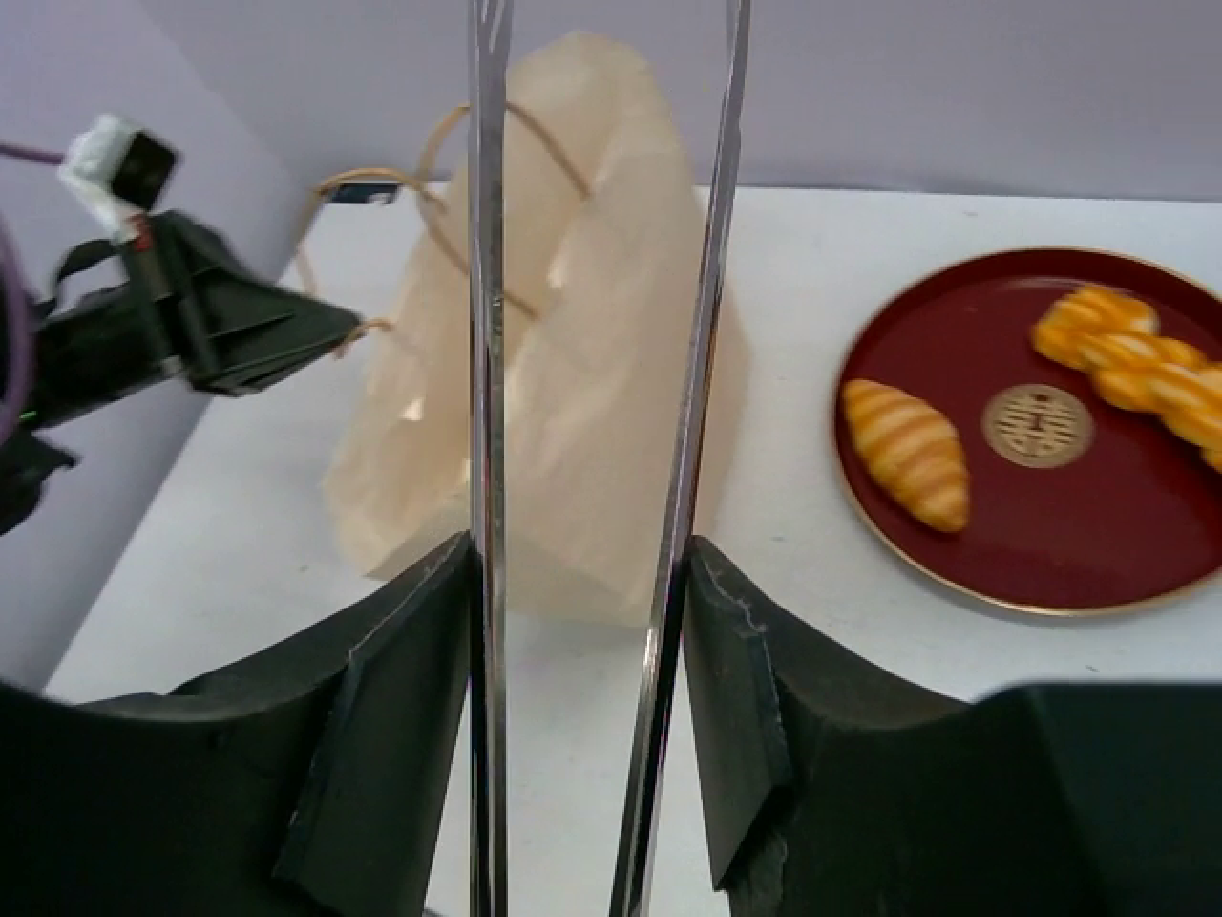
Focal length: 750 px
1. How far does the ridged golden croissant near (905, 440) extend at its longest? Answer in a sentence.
The longest side of the ridged golden croissant near (905, 440) is approximately 133 mm.
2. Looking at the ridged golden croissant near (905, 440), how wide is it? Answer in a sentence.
To grasp the ridged golden croissant near (905, 440), the gripper must open about 68 mm.
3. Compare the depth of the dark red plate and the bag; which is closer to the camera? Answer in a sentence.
Comparing how far the dark red plate and the bag are from the camera, the nearer is the bag.
